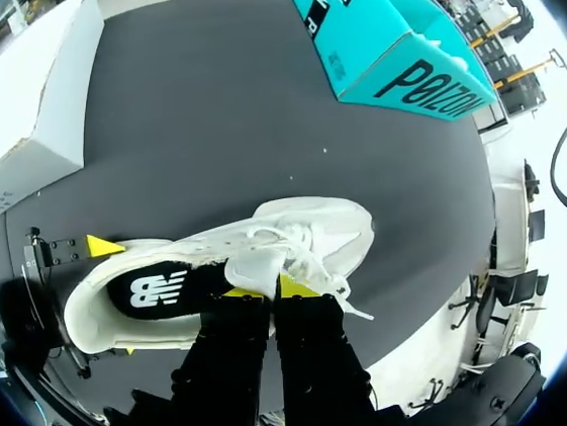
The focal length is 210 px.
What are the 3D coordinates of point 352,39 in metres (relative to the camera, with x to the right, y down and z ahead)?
(0.090, -0.213, 0.193)

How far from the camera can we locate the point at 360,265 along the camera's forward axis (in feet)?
0.864

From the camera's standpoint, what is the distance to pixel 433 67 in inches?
6.90

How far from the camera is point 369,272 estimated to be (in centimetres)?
26.8

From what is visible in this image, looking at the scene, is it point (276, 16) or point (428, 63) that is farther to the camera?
point (276, 16)

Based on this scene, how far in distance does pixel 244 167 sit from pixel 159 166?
0.094 m

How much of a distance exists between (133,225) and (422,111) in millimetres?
501

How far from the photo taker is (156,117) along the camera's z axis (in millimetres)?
197

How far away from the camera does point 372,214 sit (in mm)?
274

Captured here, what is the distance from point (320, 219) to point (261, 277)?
0.097 meters

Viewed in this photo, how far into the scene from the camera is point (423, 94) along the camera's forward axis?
252mm

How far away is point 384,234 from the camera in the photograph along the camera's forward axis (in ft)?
0.915

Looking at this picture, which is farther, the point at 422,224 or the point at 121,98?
the point at 422,224

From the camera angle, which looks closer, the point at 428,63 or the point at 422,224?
the point at 428,63

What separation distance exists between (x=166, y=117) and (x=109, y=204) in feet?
0.388

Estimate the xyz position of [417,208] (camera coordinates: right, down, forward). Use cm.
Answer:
(22.4, -0.3, 30.7)

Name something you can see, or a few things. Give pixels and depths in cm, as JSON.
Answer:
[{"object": "black insole", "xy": [166, 291], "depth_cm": 15.8}]

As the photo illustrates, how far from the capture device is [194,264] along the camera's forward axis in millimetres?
152
